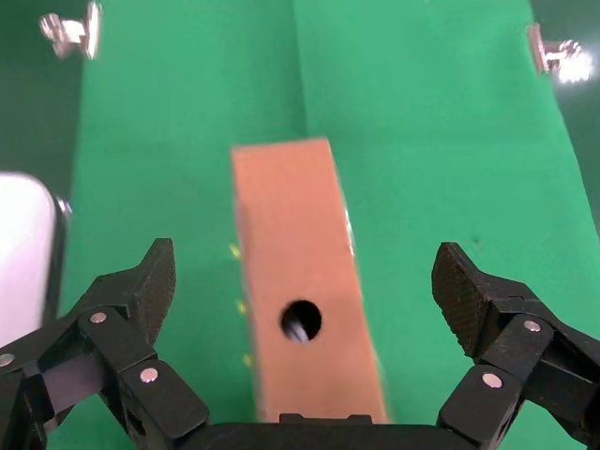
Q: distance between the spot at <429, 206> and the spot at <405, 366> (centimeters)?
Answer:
17.5
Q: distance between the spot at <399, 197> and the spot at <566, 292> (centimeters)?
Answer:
20.3
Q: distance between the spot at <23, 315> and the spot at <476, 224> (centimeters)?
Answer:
49.6
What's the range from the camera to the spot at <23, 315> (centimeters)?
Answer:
40.8
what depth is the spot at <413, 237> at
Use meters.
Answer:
0.455
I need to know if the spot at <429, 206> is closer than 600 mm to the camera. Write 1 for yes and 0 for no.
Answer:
1
